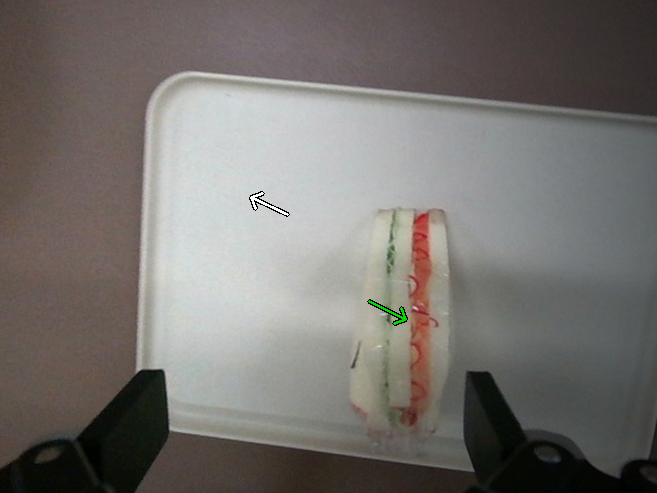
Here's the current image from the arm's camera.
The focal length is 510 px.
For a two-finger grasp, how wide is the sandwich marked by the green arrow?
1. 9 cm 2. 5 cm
2
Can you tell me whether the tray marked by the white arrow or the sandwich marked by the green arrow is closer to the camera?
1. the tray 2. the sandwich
2
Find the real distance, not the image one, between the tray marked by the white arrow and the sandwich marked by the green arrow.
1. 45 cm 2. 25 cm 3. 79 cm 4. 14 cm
4
